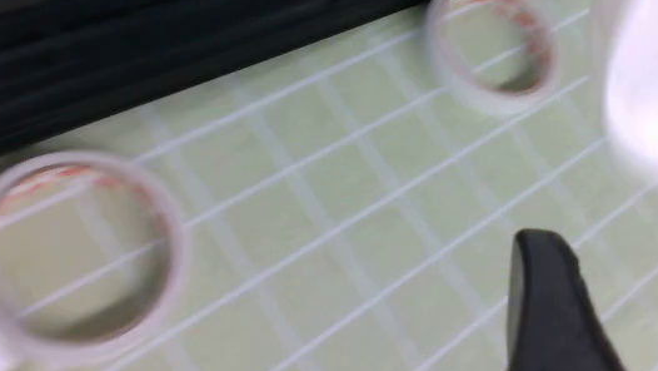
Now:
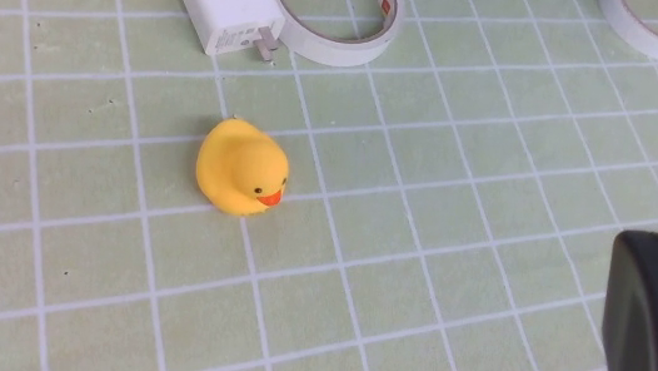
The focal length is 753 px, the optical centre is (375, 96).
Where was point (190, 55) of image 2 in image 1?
out of view
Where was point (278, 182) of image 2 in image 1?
out of view
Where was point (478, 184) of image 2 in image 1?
out of view
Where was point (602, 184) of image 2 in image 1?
[497, 336]
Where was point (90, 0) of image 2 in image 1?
out of view
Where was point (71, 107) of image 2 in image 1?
out of view
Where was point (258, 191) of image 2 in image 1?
out of view
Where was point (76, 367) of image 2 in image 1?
out of view
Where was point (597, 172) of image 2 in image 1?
[487, 321]
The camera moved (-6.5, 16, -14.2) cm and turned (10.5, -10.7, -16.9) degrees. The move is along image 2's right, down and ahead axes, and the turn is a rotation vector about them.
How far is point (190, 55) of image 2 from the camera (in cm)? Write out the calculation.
In image 1: out of view, so can't triangulate
Estimated depth ≈ 43.0 cm
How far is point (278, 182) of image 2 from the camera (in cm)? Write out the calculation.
In image 1: out of view, so can't triangulate
Estimated depth ≈ 37.1 cm
